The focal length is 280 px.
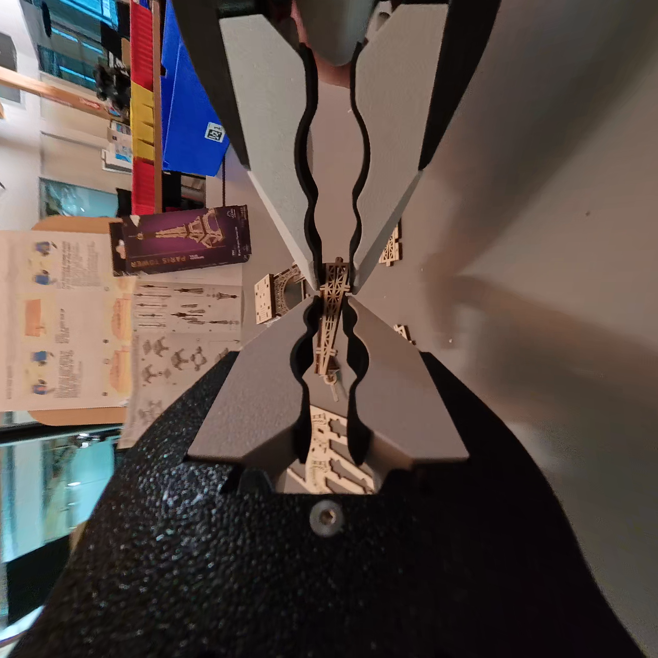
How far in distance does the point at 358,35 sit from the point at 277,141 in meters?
0.050

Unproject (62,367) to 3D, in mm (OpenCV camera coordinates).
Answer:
(-429, 61, 444)

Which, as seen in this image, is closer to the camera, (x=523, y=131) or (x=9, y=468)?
(x=523, y=131)

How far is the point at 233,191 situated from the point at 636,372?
567mm

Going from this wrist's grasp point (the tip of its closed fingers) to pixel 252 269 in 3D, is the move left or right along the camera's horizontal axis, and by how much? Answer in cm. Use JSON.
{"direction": "left", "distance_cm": 12.1}

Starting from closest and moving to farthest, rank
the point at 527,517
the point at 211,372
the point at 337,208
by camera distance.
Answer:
the point at 527,517 < the point at 211,372 < the point at 337,208

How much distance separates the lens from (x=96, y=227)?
45.7cm

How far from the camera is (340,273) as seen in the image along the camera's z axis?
14.2 centimetres

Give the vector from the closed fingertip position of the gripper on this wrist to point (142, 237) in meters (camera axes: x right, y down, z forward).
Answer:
(-0.292, -0.129, 0.280)

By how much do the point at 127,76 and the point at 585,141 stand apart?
2773 mm

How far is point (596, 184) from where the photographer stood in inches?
4.41

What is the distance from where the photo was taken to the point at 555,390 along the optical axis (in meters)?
0.123

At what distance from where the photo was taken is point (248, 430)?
7.0 centimetres

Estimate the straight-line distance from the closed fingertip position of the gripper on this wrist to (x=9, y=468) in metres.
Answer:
7.116

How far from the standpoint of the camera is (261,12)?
8.2 centimetres

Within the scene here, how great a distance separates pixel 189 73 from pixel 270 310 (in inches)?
14.72

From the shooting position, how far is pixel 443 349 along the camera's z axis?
0.550 ft

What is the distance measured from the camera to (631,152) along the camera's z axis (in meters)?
0.104

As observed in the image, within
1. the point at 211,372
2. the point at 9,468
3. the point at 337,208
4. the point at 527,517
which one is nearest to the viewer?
the point at 527,517

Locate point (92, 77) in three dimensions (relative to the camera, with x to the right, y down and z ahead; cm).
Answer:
(-403.1, -428.2, 469.6)

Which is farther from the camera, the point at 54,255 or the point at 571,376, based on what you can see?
the point at 54,255

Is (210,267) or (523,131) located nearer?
(523,131)

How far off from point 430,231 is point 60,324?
0.569 meters

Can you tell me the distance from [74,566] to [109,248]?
21.65 inches

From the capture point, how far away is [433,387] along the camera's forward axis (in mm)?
83

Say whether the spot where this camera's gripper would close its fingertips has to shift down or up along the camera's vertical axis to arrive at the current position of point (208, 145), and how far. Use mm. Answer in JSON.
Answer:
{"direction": "up", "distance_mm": 335}

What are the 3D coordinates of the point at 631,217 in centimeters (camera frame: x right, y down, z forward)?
(11.4, -4.2, 10.4)
